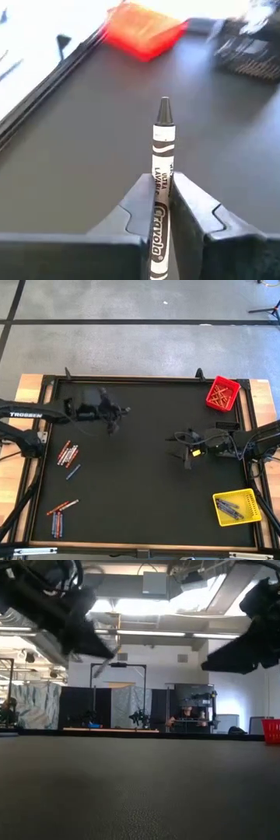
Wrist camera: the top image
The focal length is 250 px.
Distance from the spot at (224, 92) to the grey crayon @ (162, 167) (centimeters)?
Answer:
36.1 centimeters
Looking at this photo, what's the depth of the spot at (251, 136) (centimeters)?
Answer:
35.7 centimeters
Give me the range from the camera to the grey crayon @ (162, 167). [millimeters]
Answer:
95 millimeters
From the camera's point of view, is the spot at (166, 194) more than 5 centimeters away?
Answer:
yes
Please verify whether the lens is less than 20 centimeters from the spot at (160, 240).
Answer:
yes
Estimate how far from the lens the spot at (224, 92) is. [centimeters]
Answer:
42.1 centimeters
